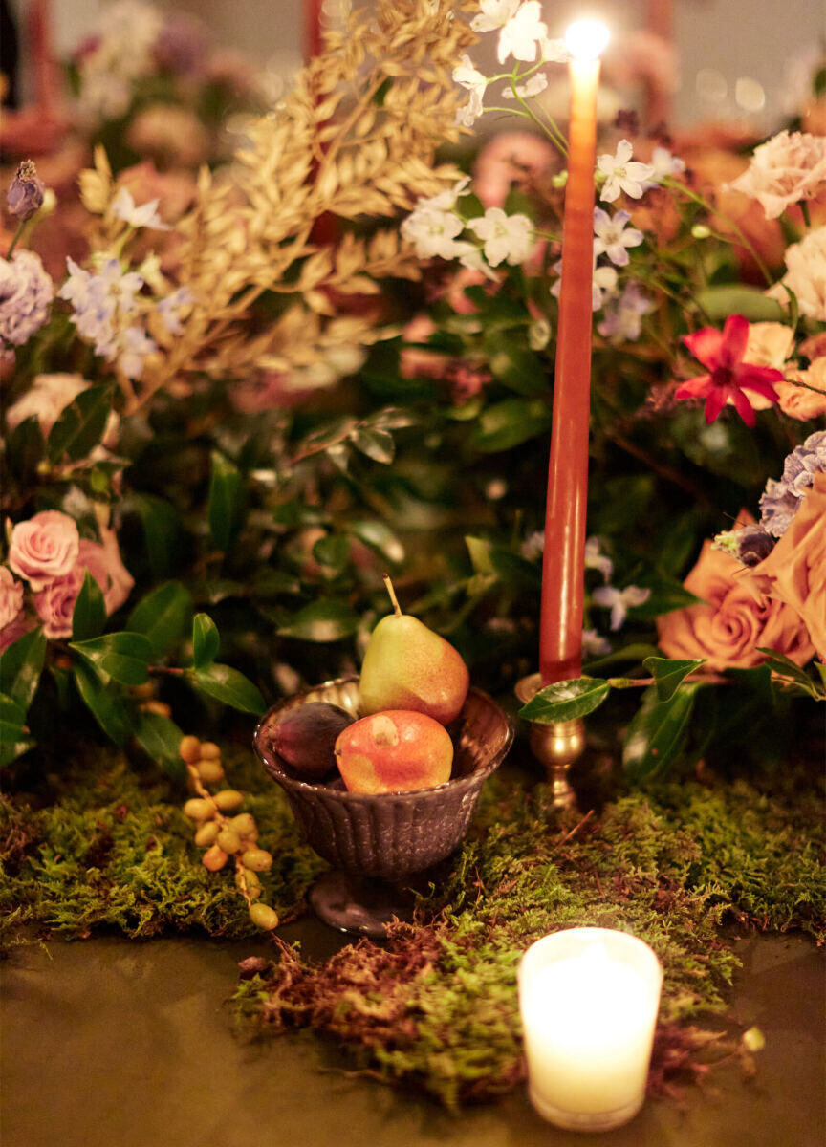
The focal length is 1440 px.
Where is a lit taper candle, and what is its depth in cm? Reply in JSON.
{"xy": [572, 378], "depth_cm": 57.2}
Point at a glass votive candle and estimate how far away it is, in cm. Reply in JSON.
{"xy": [587, 1025], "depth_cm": 46.7}
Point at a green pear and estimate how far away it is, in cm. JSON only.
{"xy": [412, 669], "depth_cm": 57.5}
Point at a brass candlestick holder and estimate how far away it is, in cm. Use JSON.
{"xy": [553, 745], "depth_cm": 59.5}
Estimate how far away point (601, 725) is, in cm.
65.9
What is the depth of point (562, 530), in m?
0.578
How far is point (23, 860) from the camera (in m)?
0.604
